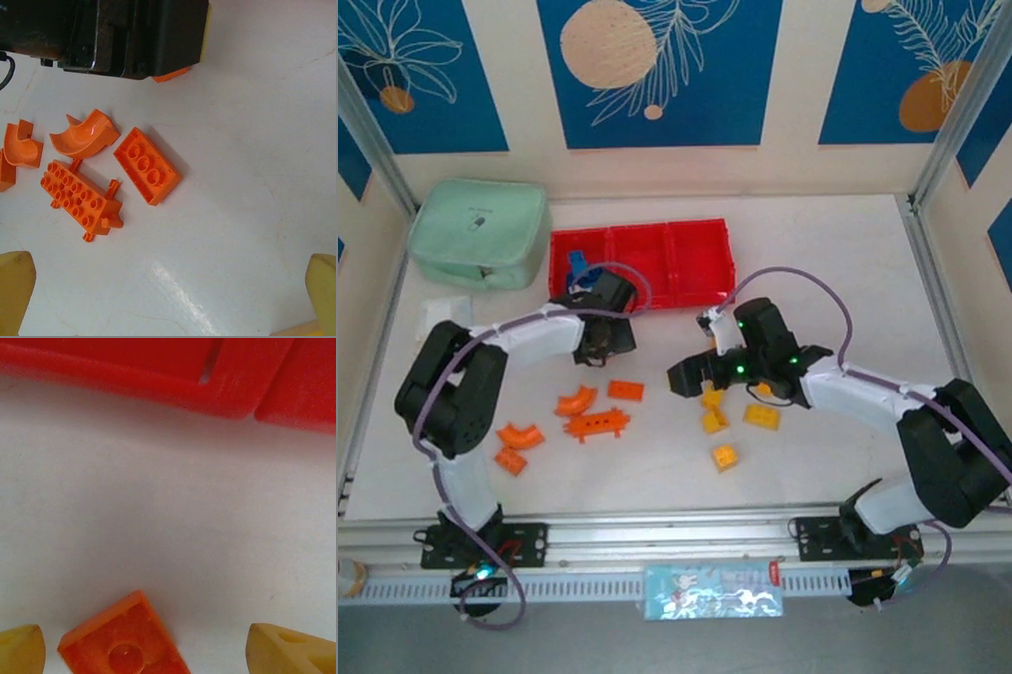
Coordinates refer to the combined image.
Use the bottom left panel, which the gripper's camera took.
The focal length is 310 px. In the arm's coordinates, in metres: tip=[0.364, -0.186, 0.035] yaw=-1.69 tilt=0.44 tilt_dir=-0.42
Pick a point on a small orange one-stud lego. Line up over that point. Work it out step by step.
Small orange one-stud lego: pixel (124, 659)
Where the gripper would land: (142, 631)
Gap right in the image ≈ -0.006 m
Gap up in the image ≈ -0.009 m
Image right, in the arm's axes = (cos(yaw), sin(yaw)) = (cos(-1.69), sin(-1.69)) = (-0.119, -0.993)
Image up, in the arm's axes = (-sin(yaw), cos(yaw)) = (0.993, -0.119)
Move = gap right × image right + gap up × image up = -0.006 × (-0.119, -0.993) + (-0.009) × (0.993, -0.119) = (-0.008, 0.007) m
Target = tip + move = (0.364, -0.186) + (-0.008, 0.007) = (0.356, -0.179) m
Length of the move = √((-0.008)² + 0.007²) = 0.011 m
Lined up before moving (within 0.02 m)? 0.011 < 0.02, so yes
